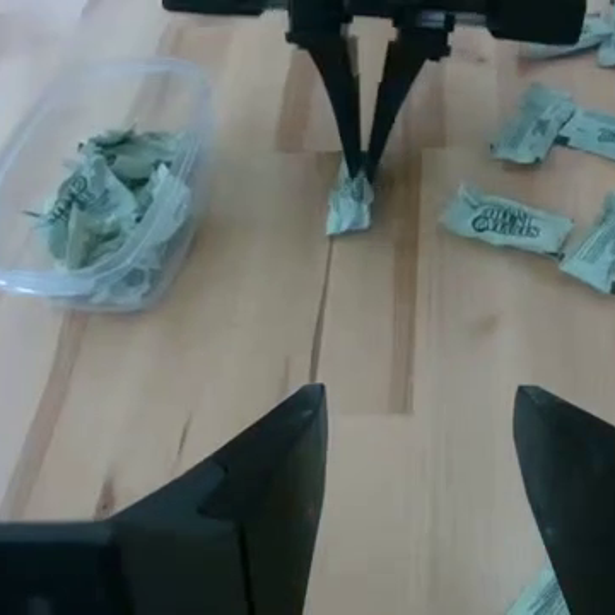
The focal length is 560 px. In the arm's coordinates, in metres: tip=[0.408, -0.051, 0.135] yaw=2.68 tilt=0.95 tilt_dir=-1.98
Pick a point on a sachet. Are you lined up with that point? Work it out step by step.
Sachet: at (351, 202)
Where the gripper would land if lowered vertically: (423, 544)
Error right in the image: about -0.028 m
Error up in the image: about 0.165 m
Image right, in the arm's axes = (cos(yaw), sin(yaw)) = (cos(2.68), sin(2.68)) = (-0.895, 0.445)
Image up, in the arm's axes = (-sin(yaw), cos(yaw)) = (-0.445, -0.895)
Move = error right * image right + error up * image up = -0.028 * (-0.895, 0.445) + 0.165 * (-0.445, -0.895) = (-0.048, -0.160) m
Goal = tip + move = (0.408, -0.051) + (-0.048, -0.160) = (0.360, -0.211) m
Length of the move = sqrt((-0.048)^2 + (-0.160)^2) = 0.167 m
Lined up (within 0.02 m)? 0.167 >= 0.02, so no
